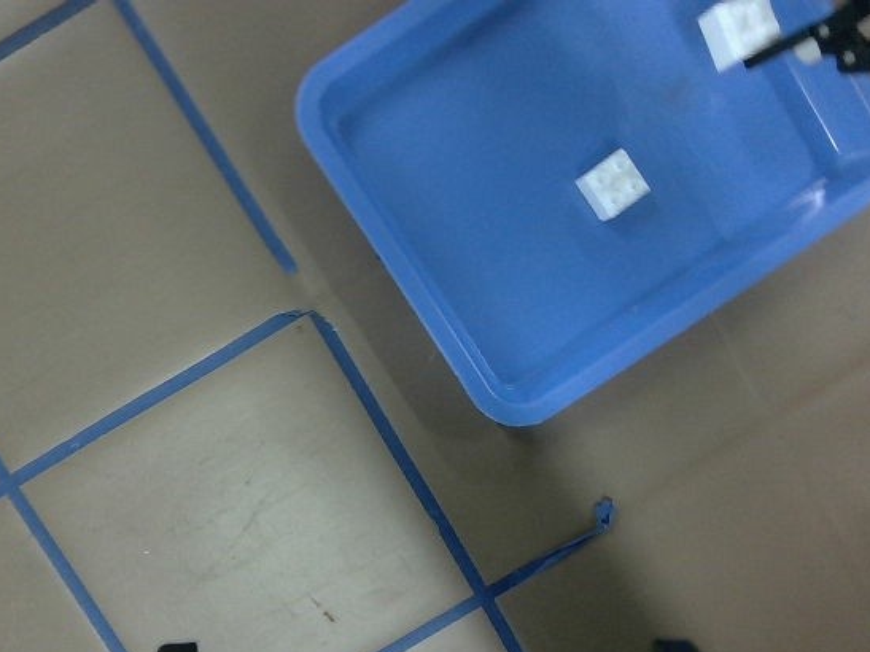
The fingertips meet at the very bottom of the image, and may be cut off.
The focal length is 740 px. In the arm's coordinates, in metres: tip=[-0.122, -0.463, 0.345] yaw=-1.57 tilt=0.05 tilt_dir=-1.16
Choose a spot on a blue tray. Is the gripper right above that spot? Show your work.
Blue tray: at (454, 123)
Going straight down, the gripper lands at: (367, 423)
Offset right in the image ≈ 0.058 m
Offset up in the image ≈ 0.203 m
Image right, in the arm's axes = (cos(yaw), sin(yaw)) = (cos(-1.57), sin(-1.57)) = (0.001, -1.000)
Image up, in the arm's axes = (-sin(yaw), cos(yaw)) = (1.000, 0.001)
Move = offset right × image right + offset up × image up = 0.058 × (0.001, -1.000) + 0.203 × (1.000, 0.001) = (0.203, -0.058) m
Goal = tip + move = (-0.122, -0.463) + (0.203, -0.058) = (0.081, -0.521) m
Length of the move = √(0.203² + (-0.058)²) = 0.211 m
Lined up (within 0.02 m)? 0.211 ≥ 0.02, so no
